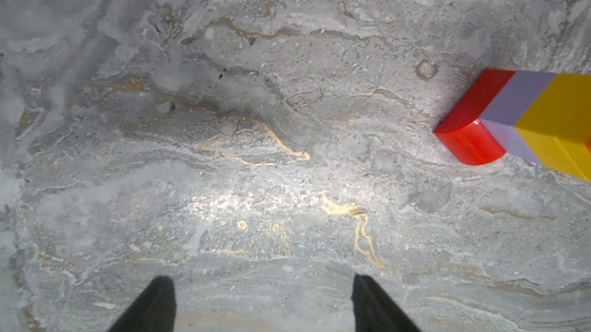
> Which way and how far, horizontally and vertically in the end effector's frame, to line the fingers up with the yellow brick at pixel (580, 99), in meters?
0.133 m right, then 0.044 m up.
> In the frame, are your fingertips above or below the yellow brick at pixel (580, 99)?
Below.
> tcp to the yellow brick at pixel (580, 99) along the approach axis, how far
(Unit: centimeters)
5.2 cm.
